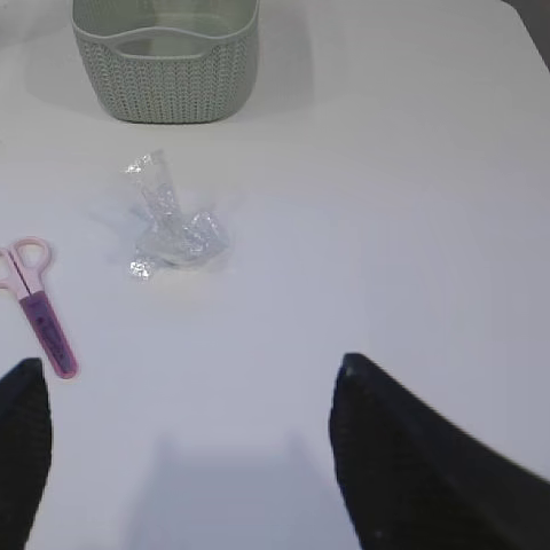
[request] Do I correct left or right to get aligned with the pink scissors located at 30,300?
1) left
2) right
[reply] 1
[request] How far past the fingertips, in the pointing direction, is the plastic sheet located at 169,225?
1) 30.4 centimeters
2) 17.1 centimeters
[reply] 1
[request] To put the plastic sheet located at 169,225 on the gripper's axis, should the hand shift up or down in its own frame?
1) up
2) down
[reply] 2
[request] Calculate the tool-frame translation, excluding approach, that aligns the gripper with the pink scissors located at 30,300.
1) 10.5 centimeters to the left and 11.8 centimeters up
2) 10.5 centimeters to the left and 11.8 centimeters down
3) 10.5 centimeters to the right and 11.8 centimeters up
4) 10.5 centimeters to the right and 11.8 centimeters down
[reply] 2
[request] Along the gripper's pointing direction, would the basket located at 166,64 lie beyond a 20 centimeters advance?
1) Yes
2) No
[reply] 1
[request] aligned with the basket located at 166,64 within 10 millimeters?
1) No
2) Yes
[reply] 1
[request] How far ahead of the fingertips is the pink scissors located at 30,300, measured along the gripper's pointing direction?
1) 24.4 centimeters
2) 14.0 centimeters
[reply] 1
